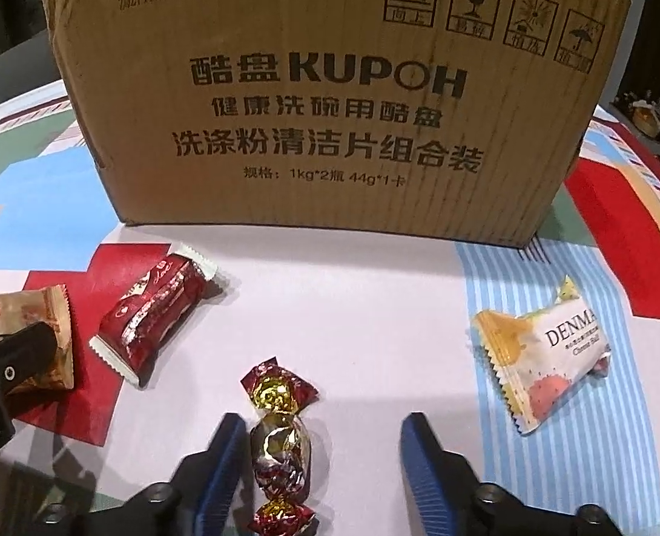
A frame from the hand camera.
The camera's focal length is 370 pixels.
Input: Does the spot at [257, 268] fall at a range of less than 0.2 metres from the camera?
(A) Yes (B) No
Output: A
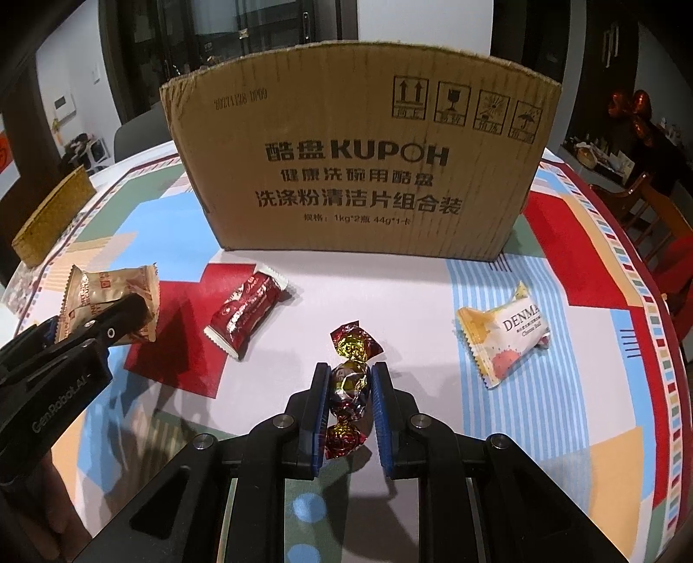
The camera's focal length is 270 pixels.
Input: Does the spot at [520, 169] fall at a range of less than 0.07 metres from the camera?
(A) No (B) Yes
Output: A
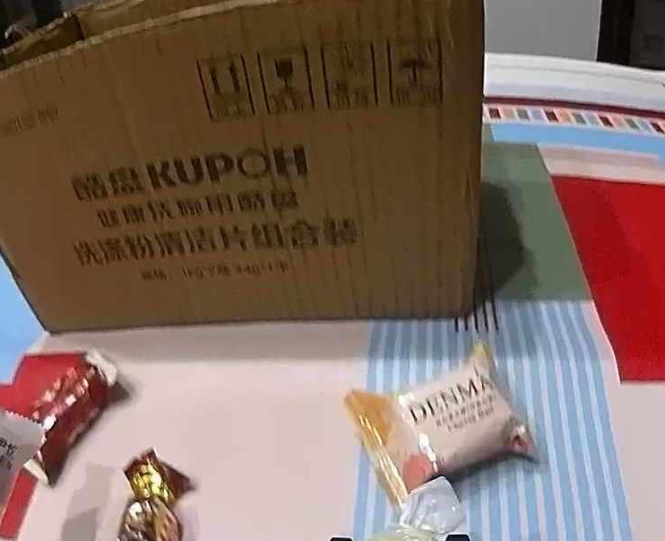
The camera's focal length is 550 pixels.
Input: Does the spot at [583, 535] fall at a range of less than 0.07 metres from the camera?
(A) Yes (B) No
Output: B
